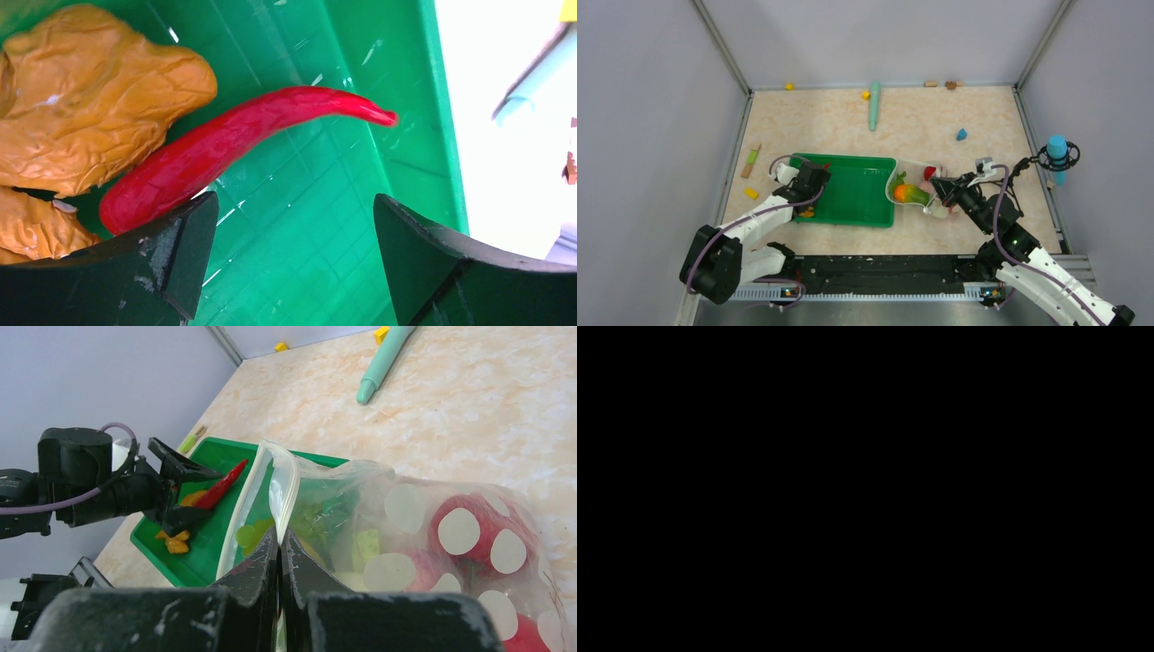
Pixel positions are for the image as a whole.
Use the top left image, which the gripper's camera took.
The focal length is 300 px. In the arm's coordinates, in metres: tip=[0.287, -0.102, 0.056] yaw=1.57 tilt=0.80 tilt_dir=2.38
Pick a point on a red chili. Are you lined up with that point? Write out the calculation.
Red chili: pixel (231, 152)
Spot straight below the gripper: (256, 178)
Error right in the image ≈ -0.030 m
Error up in the image ≈ 0.029 m
Image right, in the arm's axes = (cos(yaw), sin(yaw)) = (cos(1.57), sin(1.57)) = (0.001, 1.000)
Image up, in the arm's axes = (-sin(yaw), cos(yaw)) = (-1.000, 0.001)
Move = error right · image right + error up · image up = -0.030 · (0.001, 1.000) + 0.029 · (-1.000, 0.001) = (-0.029, -0.030) m
Goal = tip + move = (0.287, -0.102) + (-0.029, -0.030) = (0.258, -0.132) m
Length of the move = √((-0.029)² + (-0.030)²) = 0.042 m
Lined up (within 0.02 m)? 0.042 ≥ 0.02, so no
